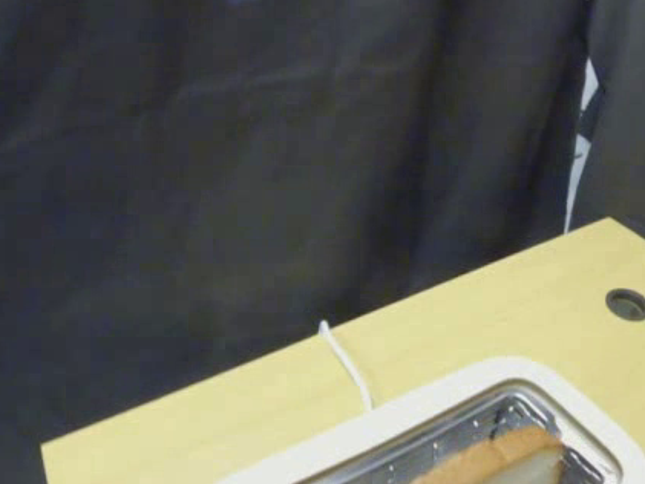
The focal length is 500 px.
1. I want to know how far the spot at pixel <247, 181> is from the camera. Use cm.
58.7
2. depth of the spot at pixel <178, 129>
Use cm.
53.1
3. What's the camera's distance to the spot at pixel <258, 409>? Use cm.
42.5
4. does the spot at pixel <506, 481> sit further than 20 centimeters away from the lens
No
